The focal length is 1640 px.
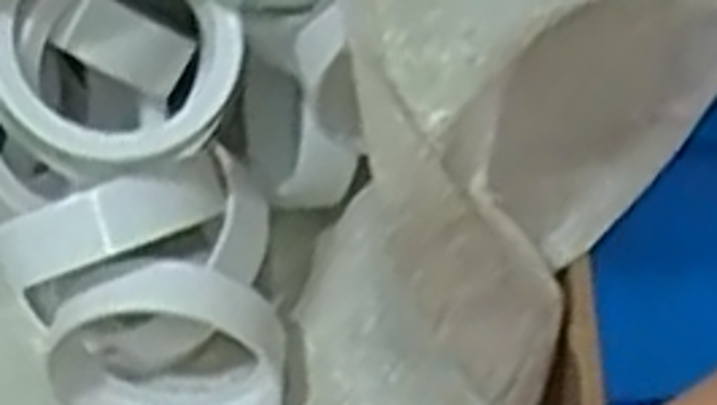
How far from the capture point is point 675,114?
0.38m

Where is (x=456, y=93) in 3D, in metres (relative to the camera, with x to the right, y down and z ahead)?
(0.018, -0.020, 0.299)

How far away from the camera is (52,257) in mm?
358

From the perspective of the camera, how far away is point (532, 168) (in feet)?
1.17

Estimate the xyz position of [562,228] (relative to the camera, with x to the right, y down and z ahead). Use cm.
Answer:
(4.6, 0.6, 37.0)

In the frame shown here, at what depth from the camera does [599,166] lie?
373 mm

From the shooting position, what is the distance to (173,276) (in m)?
0.35

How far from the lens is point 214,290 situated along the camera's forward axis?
0.36 m

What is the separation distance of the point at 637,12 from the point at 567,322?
0.07 meters

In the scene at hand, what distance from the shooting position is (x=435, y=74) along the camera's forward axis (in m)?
0.30

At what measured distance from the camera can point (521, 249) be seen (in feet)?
1.11

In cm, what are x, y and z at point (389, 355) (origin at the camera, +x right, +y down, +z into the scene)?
(0.7, 3.5, 37.9)

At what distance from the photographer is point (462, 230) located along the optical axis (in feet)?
1.03

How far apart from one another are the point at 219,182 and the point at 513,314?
0.251ft
